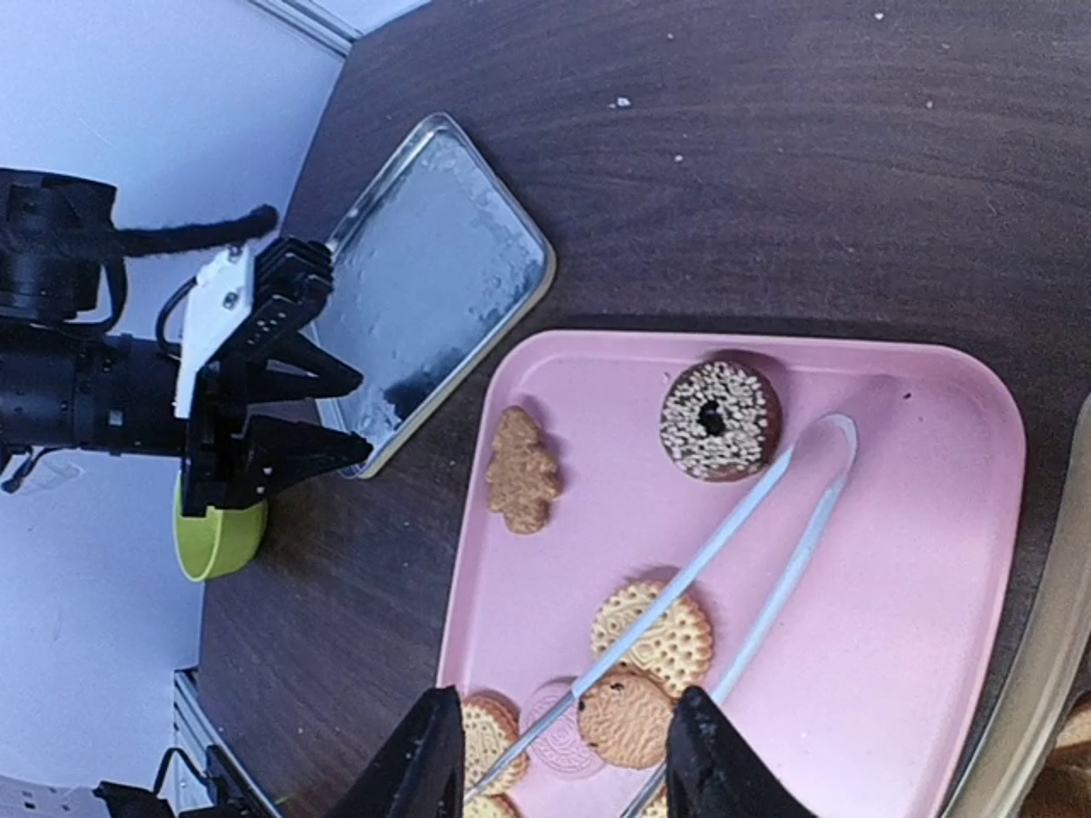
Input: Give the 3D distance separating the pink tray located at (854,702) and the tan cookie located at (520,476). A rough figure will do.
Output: Around 6 in
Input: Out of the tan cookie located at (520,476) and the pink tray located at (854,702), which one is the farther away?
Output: The tan cookie
